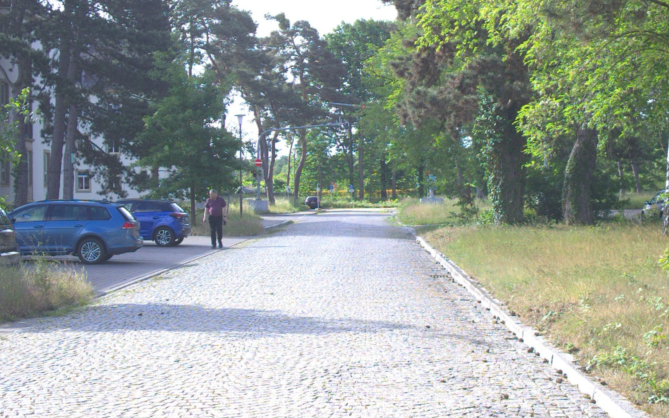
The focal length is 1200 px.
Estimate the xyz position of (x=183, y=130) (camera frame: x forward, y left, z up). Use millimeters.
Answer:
(49024, 6149, 3163)

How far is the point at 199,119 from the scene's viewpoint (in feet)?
163

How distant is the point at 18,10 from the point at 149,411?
59.7 m

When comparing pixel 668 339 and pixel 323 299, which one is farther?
pixel 323 299

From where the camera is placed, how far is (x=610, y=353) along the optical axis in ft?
34.4

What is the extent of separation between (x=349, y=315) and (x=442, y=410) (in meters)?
6.73

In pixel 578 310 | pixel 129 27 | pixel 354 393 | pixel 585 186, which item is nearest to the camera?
pixel 354 393

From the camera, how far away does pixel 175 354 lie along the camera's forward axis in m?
11.5

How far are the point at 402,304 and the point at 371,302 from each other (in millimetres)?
553

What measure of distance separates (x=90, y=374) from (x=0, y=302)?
17.6 feet

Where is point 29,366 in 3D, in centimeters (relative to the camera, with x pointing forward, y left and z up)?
(1087, 276, -142)

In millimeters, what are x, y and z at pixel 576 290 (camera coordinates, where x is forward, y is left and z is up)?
(14429, -2898, -974)

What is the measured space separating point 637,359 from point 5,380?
5.20 meters

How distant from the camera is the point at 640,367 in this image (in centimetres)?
937

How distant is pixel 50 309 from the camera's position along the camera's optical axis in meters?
16.6

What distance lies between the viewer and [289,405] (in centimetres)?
859

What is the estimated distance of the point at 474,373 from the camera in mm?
10264

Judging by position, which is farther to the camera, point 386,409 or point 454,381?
point 454,381

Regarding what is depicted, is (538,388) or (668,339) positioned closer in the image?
(538,388)

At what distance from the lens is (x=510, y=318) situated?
14.9 meters

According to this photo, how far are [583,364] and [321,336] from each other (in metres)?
3.32

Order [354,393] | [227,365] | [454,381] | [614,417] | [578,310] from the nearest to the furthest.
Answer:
[614,417] < [354,393] < [454,381] < [227,365] < [578,310]

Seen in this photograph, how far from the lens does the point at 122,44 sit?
5544 cm
